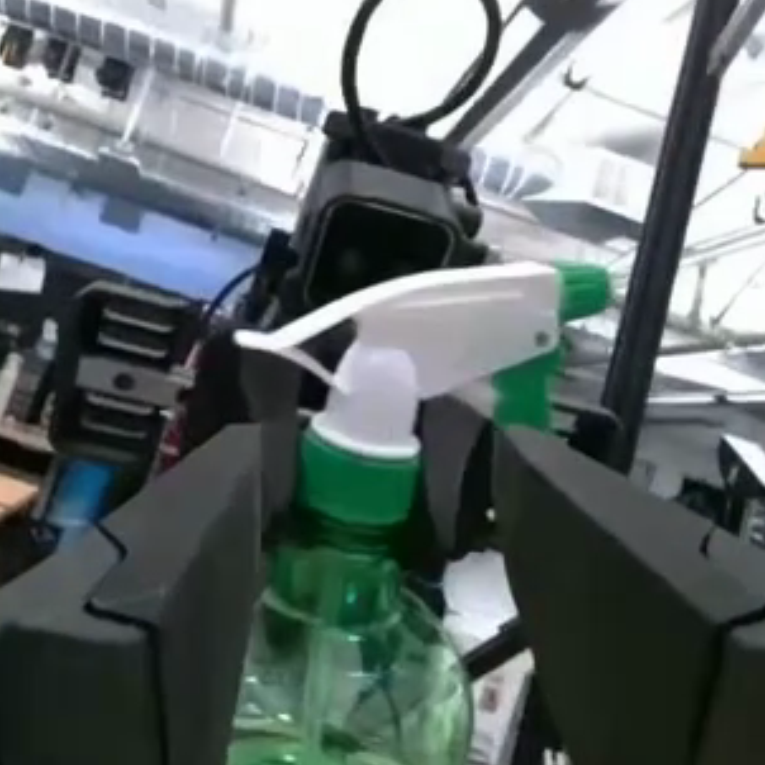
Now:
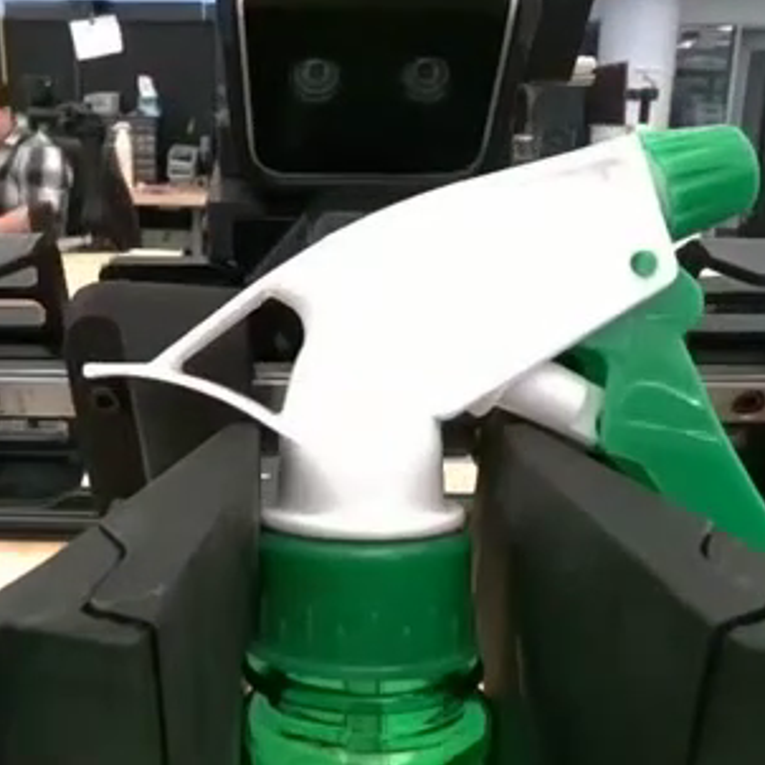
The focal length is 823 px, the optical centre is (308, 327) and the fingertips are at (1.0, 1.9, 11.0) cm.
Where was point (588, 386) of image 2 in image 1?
[496, 393]
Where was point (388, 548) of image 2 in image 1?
[382, 464]
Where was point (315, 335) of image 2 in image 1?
[364, 337]
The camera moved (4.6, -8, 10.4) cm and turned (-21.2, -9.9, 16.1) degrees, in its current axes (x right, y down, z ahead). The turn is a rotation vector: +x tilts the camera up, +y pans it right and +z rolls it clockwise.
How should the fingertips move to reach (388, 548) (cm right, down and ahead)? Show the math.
In image 1: (382, 464)
Lens distortion: small
Corrected for the turn = (382, 464) rotated by (21.2, 9.9, -16.1) degrees = (524, 110)
Shift in y = 110 − 548 = -438 px
Pixels from centre = 110 − 327 = -217 px
Depth = (focal length × move down − pixels from centre × move ahead) / shift = (823 × (-8) − (-217) × 10.4) / (-438) = (-6584 − (-2256.8)) / (-438) = -4327.2 / (-438) = 9.9 cm
Right of the camera = (x − centre x) × depth / focal length = (388 − 308) × 9.9 / 823 = 1.0 cm
Down from the camera = (y − centre y) × depth / focal length = (548 − 327) × 9.9 / 823 = 2.7 cm
Offset = (right, down, depth) − fingertips = (1.0, 2.7, 9.9) − (1.0, 1.9, 11.0) = (0.0, 0.8, -1.1) cm
Between the fingers? yes
